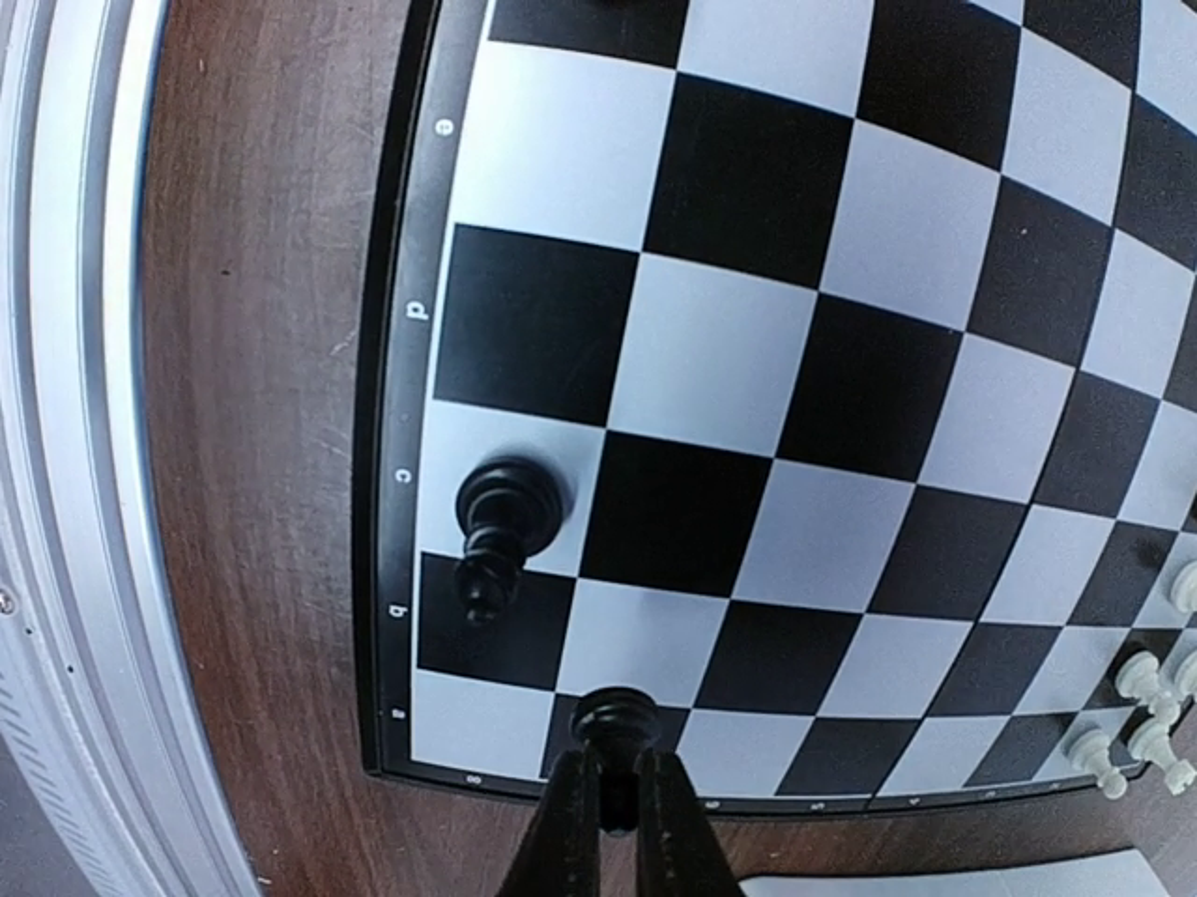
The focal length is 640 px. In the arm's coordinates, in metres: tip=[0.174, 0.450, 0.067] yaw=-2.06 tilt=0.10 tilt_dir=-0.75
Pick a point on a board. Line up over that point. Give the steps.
Board: at (820, 281)
Going straight down, the gripper lands at: (618, 783)
Gap right in the image ≈ 0.037 m
Gap up in the image ≈ 0.074 m
Image right, in the arm's axes = (cos(yaw), sin(yaw)) = (cos(-2.06), sin(-2.06)) = (-0.470, -0.883)
Image up, in the arm's axes = (-sin(yaw), cos(yaw)) = (0.883, -0.470)
Move = gap right × image right + gap up × image up = 0.037 × (-0.470, -0.883) + 0.074 × (0.883, -0.470) = (0.048, -0.067) m
Target = tip + move = (0.174, 0.450) + (0.048, -0.067) = (0.222, 0.383) m
Distance to move = √(0.048² + (-0.067)²) = 0.082 m
Lined up already (within 0.02 m)? 0.082 ≥ 0.02, so no
